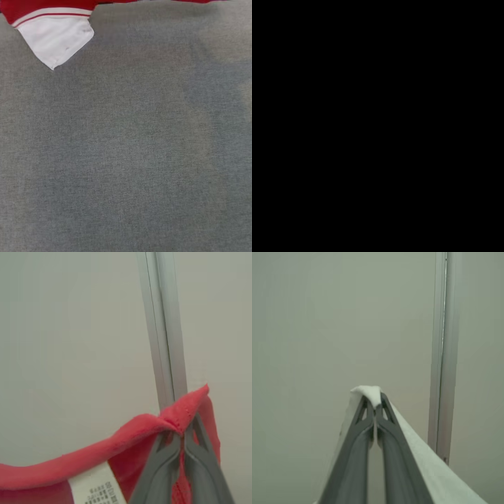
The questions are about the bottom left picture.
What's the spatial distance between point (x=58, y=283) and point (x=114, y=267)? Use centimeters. 14.9cm
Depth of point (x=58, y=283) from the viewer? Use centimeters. 57.7cm
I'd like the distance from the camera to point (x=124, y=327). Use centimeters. 52.5cm
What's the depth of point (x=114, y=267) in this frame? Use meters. 0.504m
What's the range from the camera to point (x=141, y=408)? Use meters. 0.545m
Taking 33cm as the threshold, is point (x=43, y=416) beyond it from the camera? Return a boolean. true
